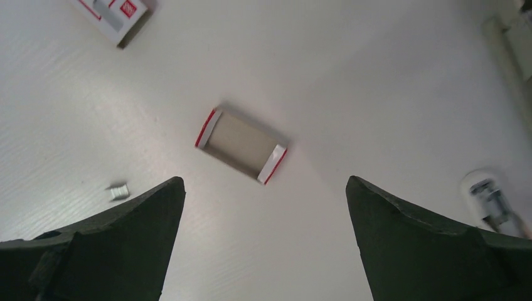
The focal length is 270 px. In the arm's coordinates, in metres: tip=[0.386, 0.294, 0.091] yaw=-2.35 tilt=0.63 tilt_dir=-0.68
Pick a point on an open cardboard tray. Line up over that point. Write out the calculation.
Open cardboard tray: pixel (241, 145)
Going straight down, the gripper lands at: (272, 146)
Offset right in the picture ≈ -0.025 m
Offset up in the picture ≈ 0.000 m
Picture right, in the arm's axes = (cos(yaw), sin(yaw)) = (cos(-2.35), sin(-2.35)) = (-0.703, -0.711)
Picture up, in the arm's axes = (-sin(yaw), cos(yaw)) = (0.711, -0.703)
Move = offset right × picture right + offset up × picture up = -0.025 × (-0.703, -0.711) + 0.000 × (0.711, -0.703) = (0.018, 0.018) m
Target = tip + move = (0.386, 0.294) + (0.018, 0.018) = (0.404, 0.312) m
Distance to move = √(0.018² + 0.018²) = 0.025 m
Lined up before the move (within 0.02 m)? 0.025 ≥ 0.02, so no
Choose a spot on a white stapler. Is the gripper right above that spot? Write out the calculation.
White stapler: pixel (492, 200)
Going straight down, the gripper lands at: (272, 146)
Offset right in the picture ≈ 0.186 m
Offset up in the picture ≈ -0.045 m
Picture right, in the arm's axes = (cos(yaw), sin(yaw)) = (cos(-2.35), sin(-2.35)) = (-0.703, -0.711)
Picture up, in the arm's axes = (-sin(yaw), cos(yaw)) = (0.711, -0.703)
Move = offset right × picture right + offset up × picture up = 0.186 × (-0.703, -0.711) + (-0.045) × (0.711, -0.703) = (-0.163, -0.101) m
Target = tip + move = (0.386, 0.294) + (-0.163, -0.101) = (0.223, 0.193) m
Distance to move = √((-0.163)² + (-0.101)²) = 0.192 m
Lined up (within 0.02 m)? 0.192 ≥ 0.02, so no
